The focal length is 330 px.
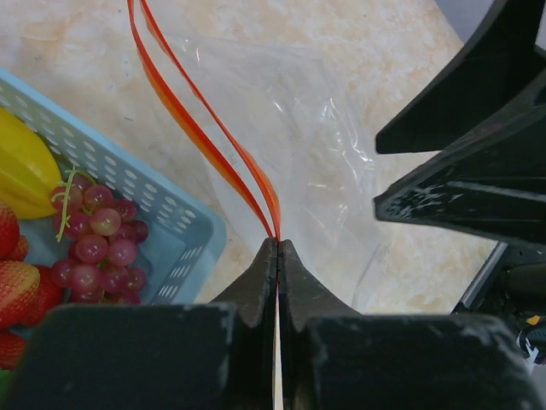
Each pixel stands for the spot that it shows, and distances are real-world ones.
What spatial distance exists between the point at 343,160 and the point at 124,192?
0.763 feet

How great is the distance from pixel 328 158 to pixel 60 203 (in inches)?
10.05

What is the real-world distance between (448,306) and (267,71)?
1.109 ft

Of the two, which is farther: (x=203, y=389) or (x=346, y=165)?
(x=346, y=165)

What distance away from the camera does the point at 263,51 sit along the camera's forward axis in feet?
1.205

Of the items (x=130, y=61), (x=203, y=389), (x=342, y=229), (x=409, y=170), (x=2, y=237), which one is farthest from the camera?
(x=409, y=170)

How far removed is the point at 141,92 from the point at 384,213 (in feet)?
0.817

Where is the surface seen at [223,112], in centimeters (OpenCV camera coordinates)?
(-5.4, -9.2, 32.9)

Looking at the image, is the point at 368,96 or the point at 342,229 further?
the point at 368,96

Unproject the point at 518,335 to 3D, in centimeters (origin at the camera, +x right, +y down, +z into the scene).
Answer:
(30.1, 16.2, 41.2)

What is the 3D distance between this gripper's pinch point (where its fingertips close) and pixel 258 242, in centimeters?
16.3

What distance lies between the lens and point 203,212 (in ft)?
0.687

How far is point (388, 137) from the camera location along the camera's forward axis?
8.05 inches

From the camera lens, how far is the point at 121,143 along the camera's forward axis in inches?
11.09

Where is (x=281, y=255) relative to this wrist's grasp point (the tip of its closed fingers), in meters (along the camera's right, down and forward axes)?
(0.000, 0.000, -0.025)

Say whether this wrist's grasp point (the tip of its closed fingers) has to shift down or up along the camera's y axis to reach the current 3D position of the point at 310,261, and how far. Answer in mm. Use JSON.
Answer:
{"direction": "down", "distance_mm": 36}

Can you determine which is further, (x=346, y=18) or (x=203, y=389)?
(x=346, y=18)

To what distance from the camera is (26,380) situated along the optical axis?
30mm

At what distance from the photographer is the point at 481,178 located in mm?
133

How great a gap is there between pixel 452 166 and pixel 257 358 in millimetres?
117

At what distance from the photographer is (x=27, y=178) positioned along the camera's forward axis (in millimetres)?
206

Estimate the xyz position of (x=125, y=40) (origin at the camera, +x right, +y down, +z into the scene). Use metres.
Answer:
(-0.140, -0.153, 0.306)

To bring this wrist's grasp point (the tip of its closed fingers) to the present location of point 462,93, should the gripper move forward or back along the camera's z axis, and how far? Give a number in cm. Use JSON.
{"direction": "forward", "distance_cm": 3.4}

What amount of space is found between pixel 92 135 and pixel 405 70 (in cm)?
41.8

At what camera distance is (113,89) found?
0.290 meters

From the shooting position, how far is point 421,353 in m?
0.031

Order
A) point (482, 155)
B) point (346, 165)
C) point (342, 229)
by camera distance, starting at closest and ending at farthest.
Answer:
1. point (482, 155)
2. point (342, 229)
3. point (346, 165)
